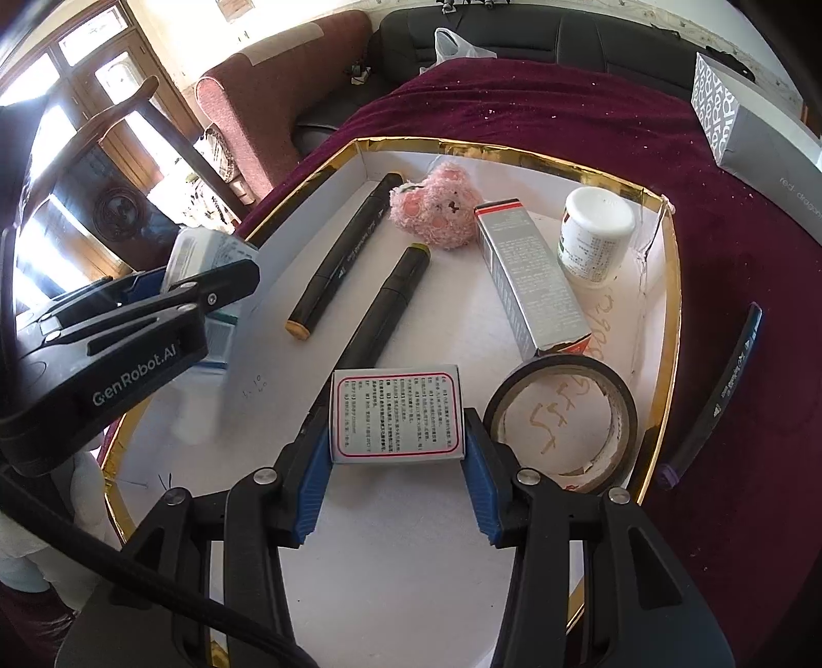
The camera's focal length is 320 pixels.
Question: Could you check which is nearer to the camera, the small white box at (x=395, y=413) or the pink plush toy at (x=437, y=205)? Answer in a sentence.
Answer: In the depth comparison of the small white box at (x=395, y=413) and the pink plush toy at (x=437, y=205), the closer one is the small white box.

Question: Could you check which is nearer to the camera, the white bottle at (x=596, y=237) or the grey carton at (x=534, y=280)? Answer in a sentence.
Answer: In the depth comparison of the white bottle at (x=596, y=237) and the grey carton at (x=534, y=280), the closer one is the white bottle.

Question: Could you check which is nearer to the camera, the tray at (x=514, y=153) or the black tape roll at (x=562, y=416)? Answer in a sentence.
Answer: In the depth comparison of the tray at (x=514, y=153) and the black tape roll at (x=562, y=416), the closer one is the black tape roll.

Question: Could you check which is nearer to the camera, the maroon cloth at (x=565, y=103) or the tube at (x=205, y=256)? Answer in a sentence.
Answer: In the depth comparison of the maroon cloth at (x=565, y=103) and the tube at (x=205, y=256), the closer one is the tube.

